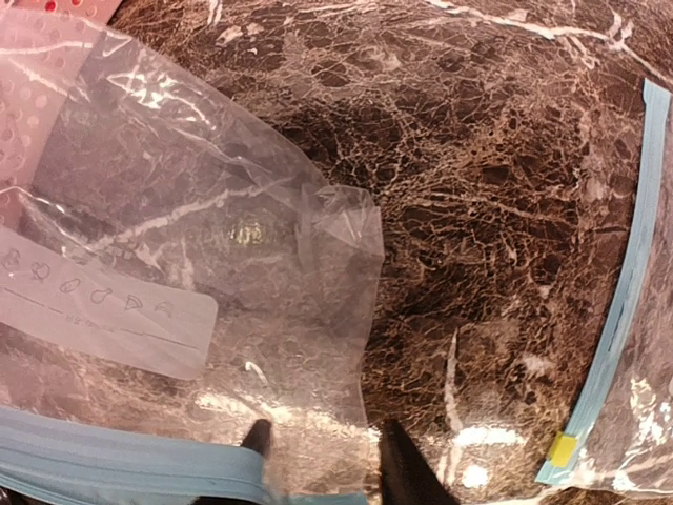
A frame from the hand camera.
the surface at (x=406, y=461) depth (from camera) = 2.7 inches
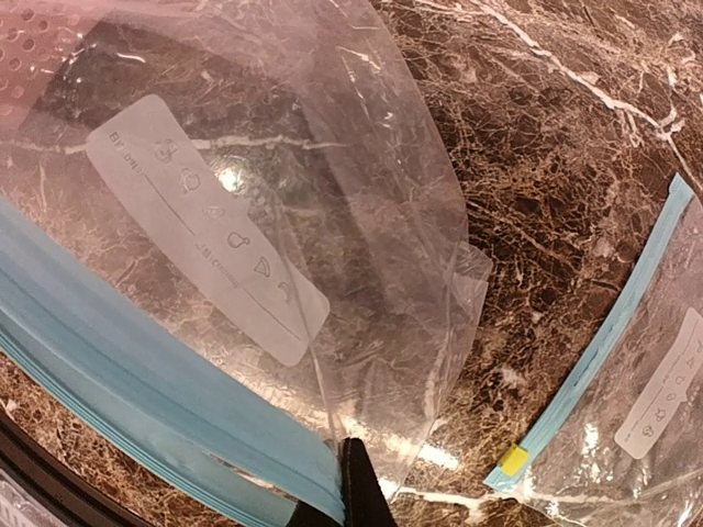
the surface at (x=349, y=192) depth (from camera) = 6.6 inches
